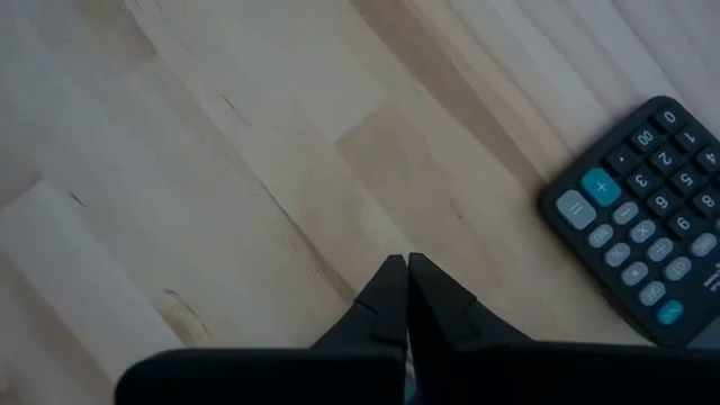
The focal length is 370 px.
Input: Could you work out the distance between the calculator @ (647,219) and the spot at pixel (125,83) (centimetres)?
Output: Somewhere around 32.2 centimetres.
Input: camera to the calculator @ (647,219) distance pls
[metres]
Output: Looks like 0.219 metres.
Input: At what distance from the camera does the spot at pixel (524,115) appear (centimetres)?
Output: Estimated at 23.6 centimetres.
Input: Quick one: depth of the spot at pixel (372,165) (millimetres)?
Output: Its depth is about 226 millimetres.
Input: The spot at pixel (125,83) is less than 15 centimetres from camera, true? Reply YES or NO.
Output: NO
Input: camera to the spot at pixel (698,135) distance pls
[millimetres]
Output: Approximately 228 millimetres.
